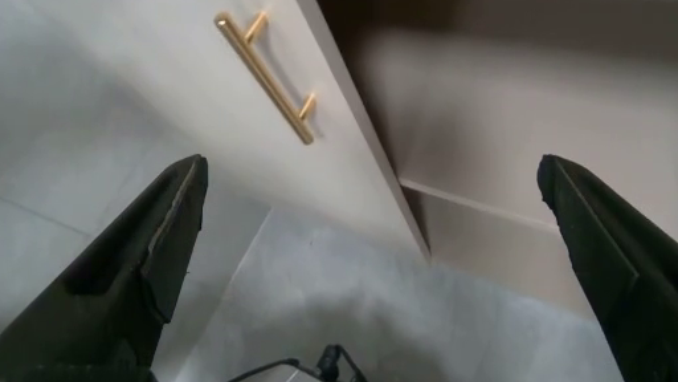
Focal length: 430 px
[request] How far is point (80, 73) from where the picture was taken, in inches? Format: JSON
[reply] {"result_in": 22.7}
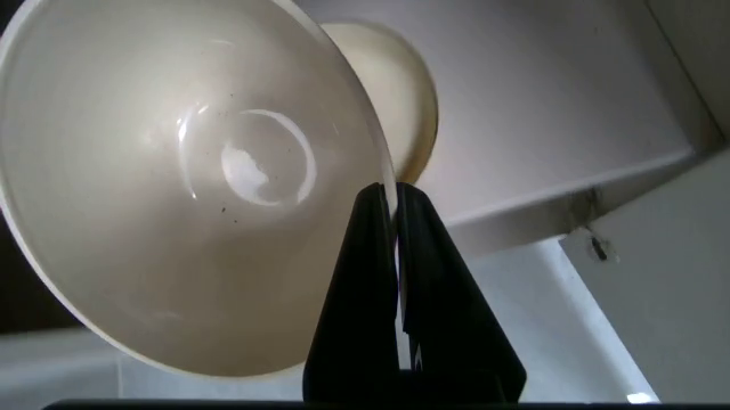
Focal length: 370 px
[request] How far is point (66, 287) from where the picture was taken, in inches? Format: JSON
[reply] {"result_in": 5.8}
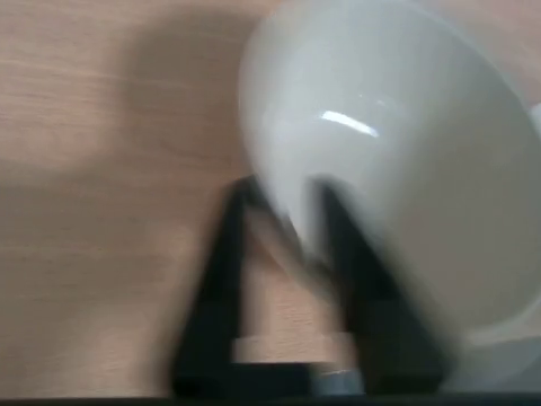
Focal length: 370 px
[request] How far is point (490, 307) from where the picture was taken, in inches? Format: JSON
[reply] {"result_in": 5.8}
